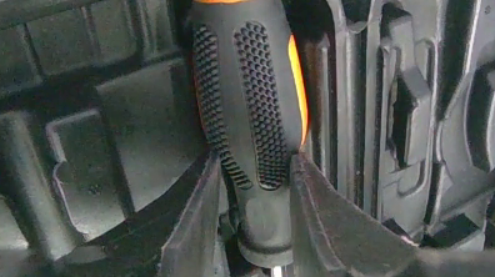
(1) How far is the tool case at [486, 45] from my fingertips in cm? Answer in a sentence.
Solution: The Euclidean distance from the gripper fingertips to the tool case at [486, 45] is 11.6 cm.
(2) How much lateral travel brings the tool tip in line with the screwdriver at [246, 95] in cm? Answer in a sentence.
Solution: Taken left-right from the claw, the screwdriver at [246, 95] is located 0.1 cm to the left.
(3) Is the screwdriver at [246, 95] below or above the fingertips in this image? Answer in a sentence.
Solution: In the image, the screwdriver at [246, 95] is above the fingertips.
